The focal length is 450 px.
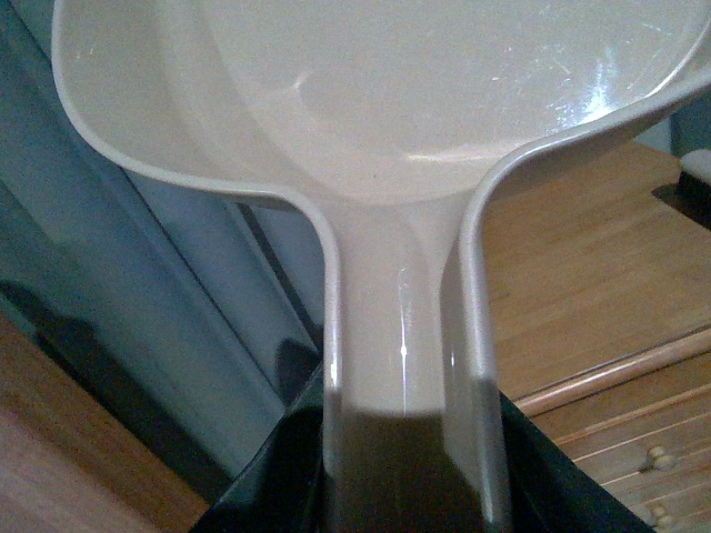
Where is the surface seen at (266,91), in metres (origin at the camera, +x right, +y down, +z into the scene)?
(-0.036, -0.074, 0.180)

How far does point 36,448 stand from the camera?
0.32m

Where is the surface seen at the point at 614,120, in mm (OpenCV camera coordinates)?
(43, -25, 72)

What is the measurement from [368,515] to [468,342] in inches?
1.31

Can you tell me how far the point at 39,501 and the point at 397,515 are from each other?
1.239ft

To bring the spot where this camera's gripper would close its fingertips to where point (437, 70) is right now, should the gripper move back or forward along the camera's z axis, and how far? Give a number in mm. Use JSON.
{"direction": "forward", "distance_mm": 59}

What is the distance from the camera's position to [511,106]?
0.15 m

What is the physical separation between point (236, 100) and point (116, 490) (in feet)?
1.12

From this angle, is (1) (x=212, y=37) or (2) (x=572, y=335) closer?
(1) (x=212, y=37)

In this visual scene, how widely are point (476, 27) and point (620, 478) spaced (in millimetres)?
565

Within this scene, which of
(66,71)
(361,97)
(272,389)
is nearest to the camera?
(66,71)

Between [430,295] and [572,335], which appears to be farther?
[572,335]

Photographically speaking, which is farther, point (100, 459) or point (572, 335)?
point (572, 335)

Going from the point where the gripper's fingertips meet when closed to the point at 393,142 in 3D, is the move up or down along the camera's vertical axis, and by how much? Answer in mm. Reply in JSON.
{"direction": "up", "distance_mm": 70}

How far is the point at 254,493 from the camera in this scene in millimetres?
62

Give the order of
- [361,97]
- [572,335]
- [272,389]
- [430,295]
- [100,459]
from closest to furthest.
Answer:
[430,295] < [361,97] < [100,459] < [572,335] < [272,389]

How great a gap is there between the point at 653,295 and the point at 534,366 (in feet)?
0.48

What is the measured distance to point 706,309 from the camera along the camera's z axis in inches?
16.44

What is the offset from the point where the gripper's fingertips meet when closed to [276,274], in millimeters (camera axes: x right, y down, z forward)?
(-144, -17, 664)

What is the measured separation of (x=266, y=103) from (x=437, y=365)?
14.0 cm

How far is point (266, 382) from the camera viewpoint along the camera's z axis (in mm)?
882

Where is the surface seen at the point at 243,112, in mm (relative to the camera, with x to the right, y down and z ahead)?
(-45, -65, 181)

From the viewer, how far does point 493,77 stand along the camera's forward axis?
0.15 metres

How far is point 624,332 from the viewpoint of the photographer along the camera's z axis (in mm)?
433

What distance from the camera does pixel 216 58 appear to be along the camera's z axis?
0.607 ft

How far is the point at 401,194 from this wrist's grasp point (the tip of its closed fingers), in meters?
0.07

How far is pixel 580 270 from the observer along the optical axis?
0.53 m
